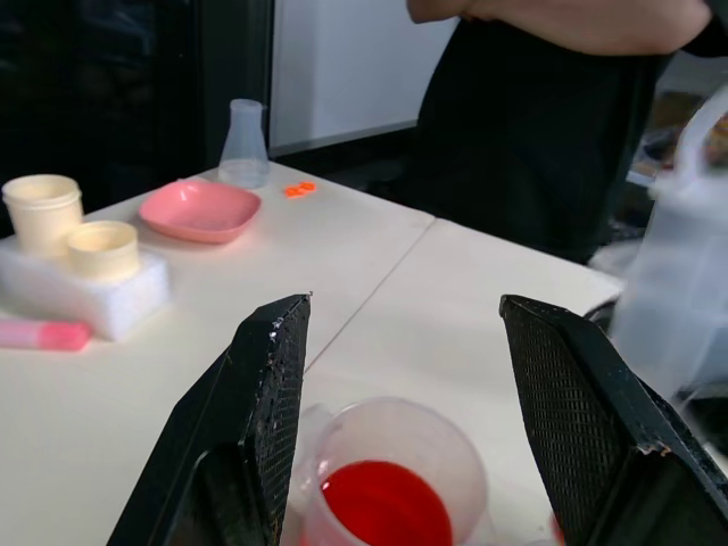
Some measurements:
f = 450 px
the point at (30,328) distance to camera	0.395 m
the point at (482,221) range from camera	0.800 m
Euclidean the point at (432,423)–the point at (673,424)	0.223 m
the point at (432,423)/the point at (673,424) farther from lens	The point at (432,423)
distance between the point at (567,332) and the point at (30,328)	0.463 m
